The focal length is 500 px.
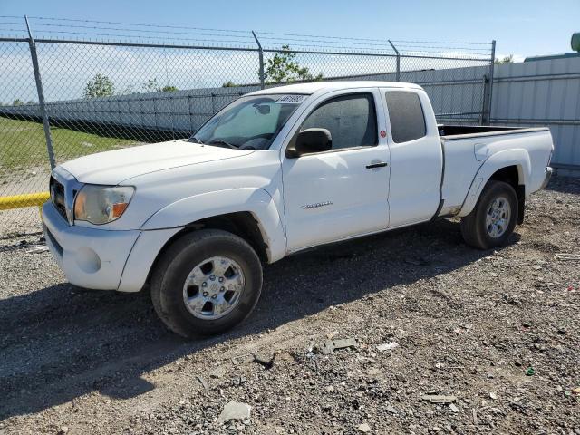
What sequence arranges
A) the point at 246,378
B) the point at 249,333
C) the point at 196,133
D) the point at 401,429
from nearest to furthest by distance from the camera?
the point at 401,429 < the point at 246,378 < the point at 249,333 < the point at 196,133

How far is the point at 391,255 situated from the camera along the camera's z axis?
5754 millimetres

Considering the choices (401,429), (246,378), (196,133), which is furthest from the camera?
(196,133)

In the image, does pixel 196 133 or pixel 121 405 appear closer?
pixel 121 405

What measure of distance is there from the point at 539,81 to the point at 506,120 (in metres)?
1.23

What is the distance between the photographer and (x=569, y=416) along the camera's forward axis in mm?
2865

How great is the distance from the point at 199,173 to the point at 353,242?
2.90 m

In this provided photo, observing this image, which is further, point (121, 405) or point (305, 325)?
point (305, 325)

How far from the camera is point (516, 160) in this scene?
5738mm

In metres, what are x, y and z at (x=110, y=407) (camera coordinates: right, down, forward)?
(-1.12, 1.18, 3.10)

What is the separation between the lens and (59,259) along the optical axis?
377cm

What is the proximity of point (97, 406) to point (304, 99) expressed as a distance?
287cm

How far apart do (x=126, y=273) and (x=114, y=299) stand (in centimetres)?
137

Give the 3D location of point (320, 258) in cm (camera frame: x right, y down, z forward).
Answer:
(35, 47, 564)

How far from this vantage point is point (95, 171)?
3.73 m

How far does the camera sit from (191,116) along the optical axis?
74.0 ft

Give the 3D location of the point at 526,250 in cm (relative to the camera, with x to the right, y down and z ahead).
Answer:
(279, 39, 585)

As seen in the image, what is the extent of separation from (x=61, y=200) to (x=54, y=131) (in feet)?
86.5

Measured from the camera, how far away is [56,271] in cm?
543

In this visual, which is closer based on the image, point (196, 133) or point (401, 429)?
point (401, 429)

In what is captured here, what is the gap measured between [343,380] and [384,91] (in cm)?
283

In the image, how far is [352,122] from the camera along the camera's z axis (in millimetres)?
4578

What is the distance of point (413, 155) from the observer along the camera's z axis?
15.8 feet
